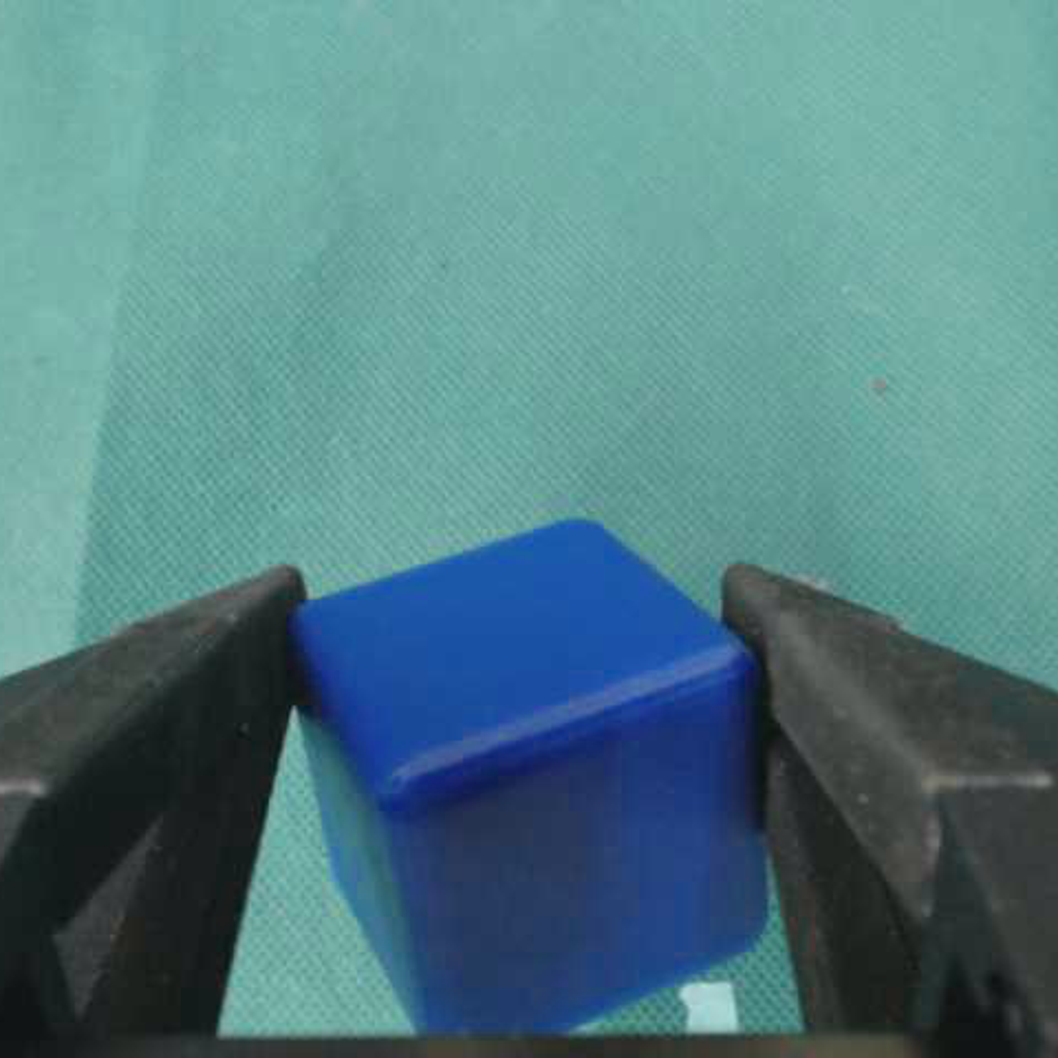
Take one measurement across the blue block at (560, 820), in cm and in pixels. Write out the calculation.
True size: about 4.4 cm
Edge pixels: (476, 552), (618, 1002)
Size in pixels = sqrt((618 - 476)^2 + (1002 - 552)^2) = 472 px
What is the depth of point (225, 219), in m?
0.24
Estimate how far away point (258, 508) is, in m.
0.22
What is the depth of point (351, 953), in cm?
20.2
